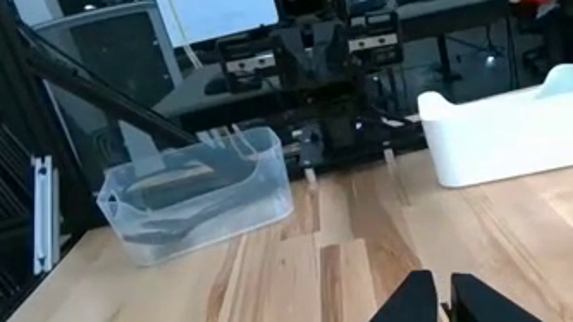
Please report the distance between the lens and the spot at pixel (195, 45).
323.6 cm
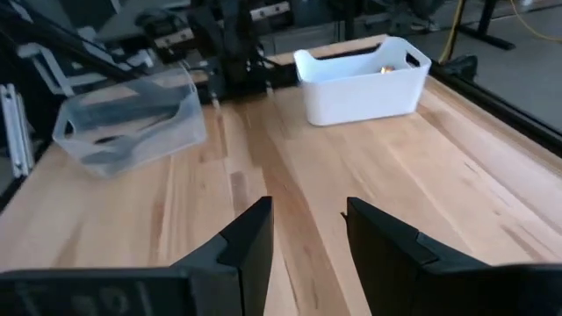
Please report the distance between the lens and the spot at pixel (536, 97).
189.1 cm
